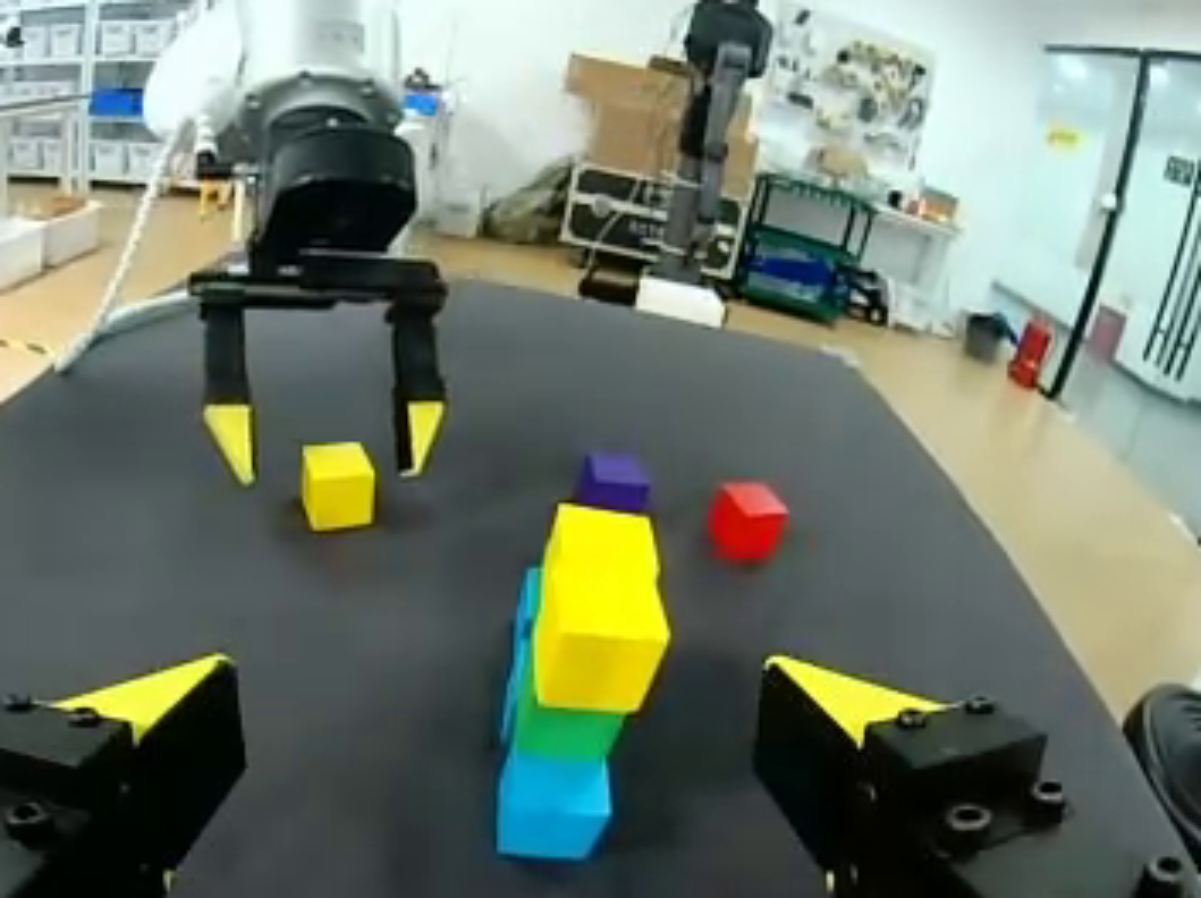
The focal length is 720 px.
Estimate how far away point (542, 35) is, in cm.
388.0
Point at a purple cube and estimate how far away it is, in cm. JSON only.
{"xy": [614, 477], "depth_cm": 37.5}
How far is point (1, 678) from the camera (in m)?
0.206
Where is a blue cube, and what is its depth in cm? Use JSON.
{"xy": [552, 801], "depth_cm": 19.2}
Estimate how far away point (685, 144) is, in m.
2.562
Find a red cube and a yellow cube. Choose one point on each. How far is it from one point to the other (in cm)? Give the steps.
Red cube: at (750, 518), depth ≈ 36.3 cm
Yellow cube: at (335, 467), depth ≈ 33.4 cm
Gap in the image plane ≈ 21.0 cm
Depth gap = 36.3 − 33.4 = 2.9 cm
Straight-line distance = √(gap in the image plane² + depth gap²) = √(21.0² + 2.9²) = 21.2 cm
